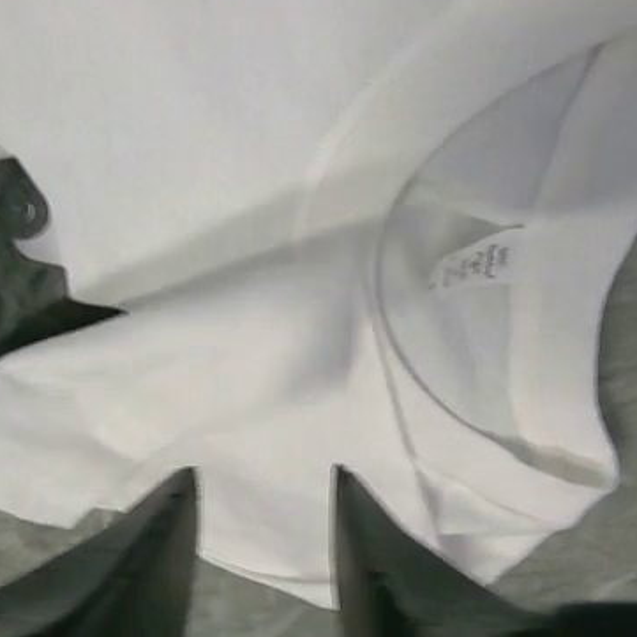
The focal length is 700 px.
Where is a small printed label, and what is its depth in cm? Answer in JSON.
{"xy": [482, 262], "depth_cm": 21.7}
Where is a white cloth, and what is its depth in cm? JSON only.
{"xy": [260, 159], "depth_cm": 20.8}
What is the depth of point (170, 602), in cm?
13.0
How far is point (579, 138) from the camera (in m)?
0.191
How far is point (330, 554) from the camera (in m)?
0.302
